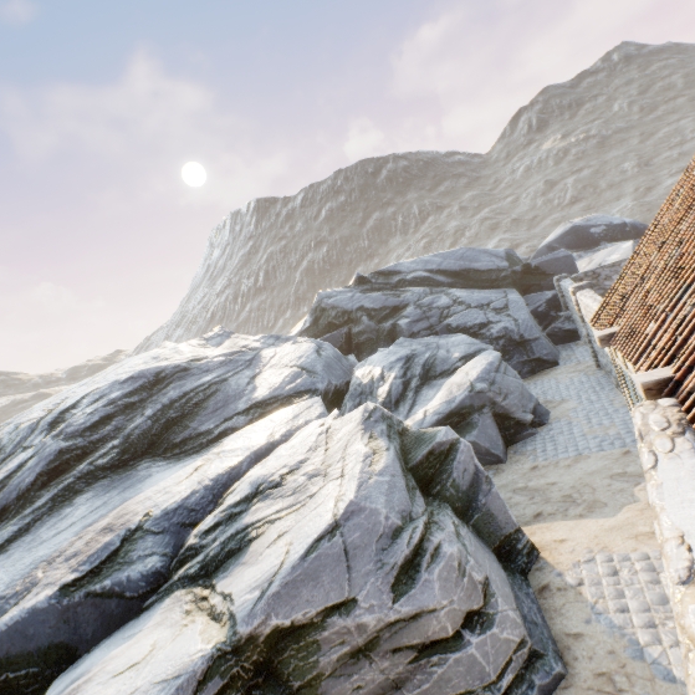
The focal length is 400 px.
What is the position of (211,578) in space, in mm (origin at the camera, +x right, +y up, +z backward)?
(-2180, -3719, -6336)

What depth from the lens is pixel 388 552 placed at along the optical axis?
4.82 metres

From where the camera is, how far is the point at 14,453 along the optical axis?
42.6ft

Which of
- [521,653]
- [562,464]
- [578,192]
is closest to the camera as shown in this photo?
[521,653]

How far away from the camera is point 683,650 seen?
85.7 inches

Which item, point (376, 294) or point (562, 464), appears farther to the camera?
point (376, 294)

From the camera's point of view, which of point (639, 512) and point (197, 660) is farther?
point (639, 512)

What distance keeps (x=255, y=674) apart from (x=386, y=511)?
2.33 meters

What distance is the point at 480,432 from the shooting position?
1091 centimetres

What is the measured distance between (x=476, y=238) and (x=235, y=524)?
66.7m

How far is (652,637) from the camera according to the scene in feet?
16.7

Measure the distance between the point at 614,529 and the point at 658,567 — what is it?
1066 millimetres

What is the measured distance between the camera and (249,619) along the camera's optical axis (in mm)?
4436

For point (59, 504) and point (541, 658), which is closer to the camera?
point (541, 658)

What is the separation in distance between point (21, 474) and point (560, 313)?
911 inches

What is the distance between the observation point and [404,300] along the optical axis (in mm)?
21237

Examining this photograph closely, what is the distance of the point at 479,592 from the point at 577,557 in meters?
3.09

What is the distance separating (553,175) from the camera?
7292 centimetres

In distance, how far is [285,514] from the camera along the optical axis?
20.3ft

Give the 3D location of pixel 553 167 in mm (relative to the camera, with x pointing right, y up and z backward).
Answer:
(39006, 34045, -75955)

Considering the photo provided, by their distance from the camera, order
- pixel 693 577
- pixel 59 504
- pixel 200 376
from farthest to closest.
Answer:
pixel 200 376 → pixel 59 504 → pixel 693 577

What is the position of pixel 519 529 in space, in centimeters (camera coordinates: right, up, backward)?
(312, -332, -725)

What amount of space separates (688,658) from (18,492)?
14172 mm
